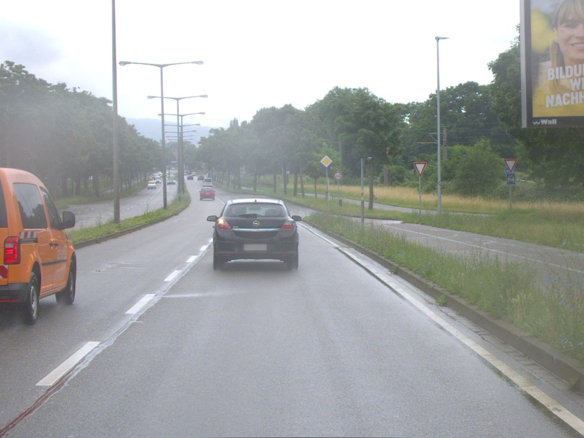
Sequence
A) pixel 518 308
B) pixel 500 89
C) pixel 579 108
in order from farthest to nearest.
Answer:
pixel 500 89 > pixel 579 108 > pixel 518 308

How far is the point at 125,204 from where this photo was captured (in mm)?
51387

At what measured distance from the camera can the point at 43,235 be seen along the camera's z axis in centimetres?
1421

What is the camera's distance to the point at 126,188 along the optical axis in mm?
51299

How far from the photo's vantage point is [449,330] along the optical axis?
44.1 feet

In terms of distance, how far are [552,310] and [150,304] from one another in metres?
5.75

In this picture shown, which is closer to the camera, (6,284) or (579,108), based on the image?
(6,284)

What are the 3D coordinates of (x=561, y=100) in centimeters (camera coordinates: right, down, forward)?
(550, -240, 2546)

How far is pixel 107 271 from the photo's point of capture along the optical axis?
75.0ft

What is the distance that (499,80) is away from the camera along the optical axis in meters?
63.5

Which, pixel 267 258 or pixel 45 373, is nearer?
pixel 45 373

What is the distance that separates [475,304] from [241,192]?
890 cm

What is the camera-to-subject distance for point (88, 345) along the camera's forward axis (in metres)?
12.0

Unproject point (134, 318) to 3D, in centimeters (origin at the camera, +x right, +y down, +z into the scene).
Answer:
(-186, 116, 1473)

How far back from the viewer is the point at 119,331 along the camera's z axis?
13.3m

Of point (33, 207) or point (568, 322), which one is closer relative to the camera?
point (568, 322)

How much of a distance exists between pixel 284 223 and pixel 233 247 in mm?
1062

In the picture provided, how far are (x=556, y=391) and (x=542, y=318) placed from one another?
305 centimetres

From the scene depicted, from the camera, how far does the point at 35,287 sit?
45.2 feet

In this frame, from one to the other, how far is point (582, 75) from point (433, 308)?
35.8 ft

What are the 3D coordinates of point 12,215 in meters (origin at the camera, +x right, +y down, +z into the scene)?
(-2.89, -0.03, 12.94)

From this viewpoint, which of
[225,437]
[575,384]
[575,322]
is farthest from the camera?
[575,322]

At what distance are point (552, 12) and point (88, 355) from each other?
54.6 feet
